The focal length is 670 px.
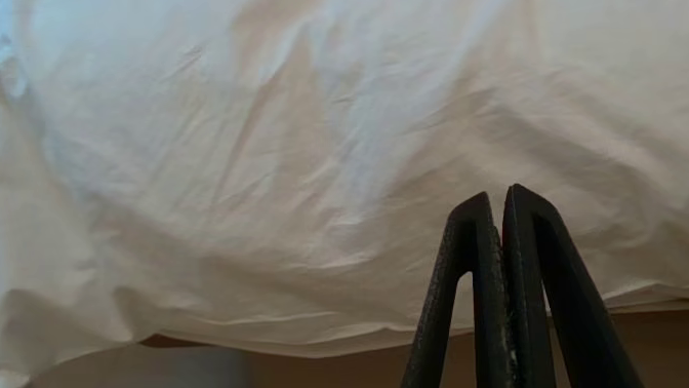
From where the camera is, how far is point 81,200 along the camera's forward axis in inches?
21.75

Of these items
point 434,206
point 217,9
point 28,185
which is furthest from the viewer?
point 28,185

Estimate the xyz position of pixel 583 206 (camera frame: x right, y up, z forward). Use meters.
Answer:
(0.172, -0.009, 0.467)

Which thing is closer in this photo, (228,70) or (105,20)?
(228,70)

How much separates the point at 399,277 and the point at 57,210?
286 mm

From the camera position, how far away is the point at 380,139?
0.49 metres

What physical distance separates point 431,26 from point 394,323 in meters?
0.24

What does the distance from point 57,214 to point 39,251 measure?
34mm

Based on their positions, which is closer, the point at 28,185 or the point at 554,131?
the point at 554,131

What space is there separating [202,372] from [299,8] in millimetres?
688

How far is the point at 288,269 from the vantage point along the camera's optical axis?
0.52m

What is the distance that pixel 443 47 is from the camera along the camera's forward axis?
18.65 inches

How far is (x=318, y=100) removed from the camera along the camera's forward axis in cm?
50.9

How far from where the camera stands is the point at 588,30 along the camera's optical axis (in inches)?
17.75

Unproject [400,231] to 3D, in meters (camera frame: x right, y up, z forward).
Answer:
(0.043, -0.029, 0.501)

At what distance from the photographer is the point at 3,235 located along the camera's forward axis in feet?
1.85

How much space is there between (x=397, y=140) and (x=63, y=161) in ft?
0.87

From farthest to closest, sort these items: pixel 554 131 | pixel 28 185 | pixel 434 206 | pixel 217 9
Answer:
pixel 28 185 > pixel 217 9 > pixel 434 206 > pixel 554 131

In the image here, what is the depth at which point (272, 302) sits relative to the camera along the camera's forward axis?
0.55 meters

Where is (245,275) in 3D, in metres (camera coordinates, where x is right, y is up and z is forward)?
(-0.075, -0.064, 0.535)

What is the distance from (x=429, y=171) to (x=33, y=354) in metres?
0.36

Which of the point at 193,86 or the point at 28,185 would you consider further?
the point at 28,185

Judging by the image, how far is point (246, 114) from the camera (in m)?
0.52
